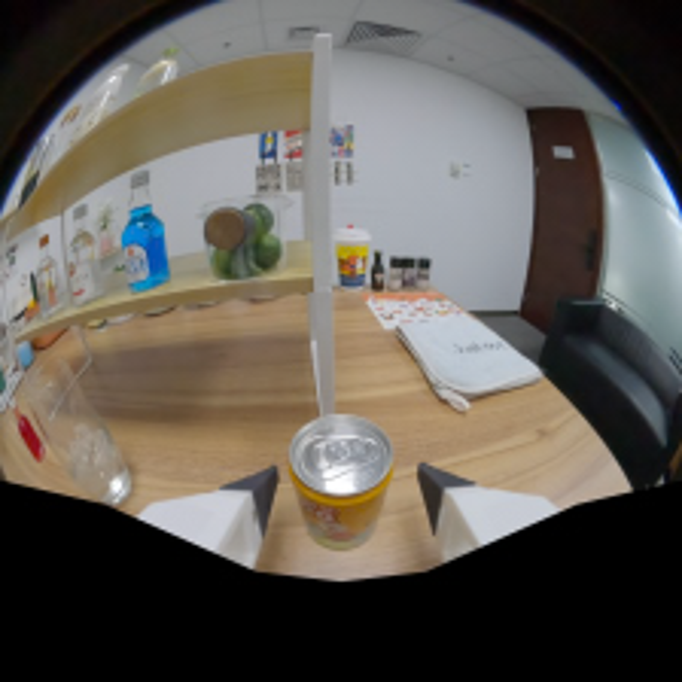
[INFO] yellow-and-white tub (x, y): 354,257
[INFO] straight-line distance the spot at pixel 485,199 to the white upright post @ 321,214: 98 inches
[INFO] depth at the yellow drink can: 4 inches
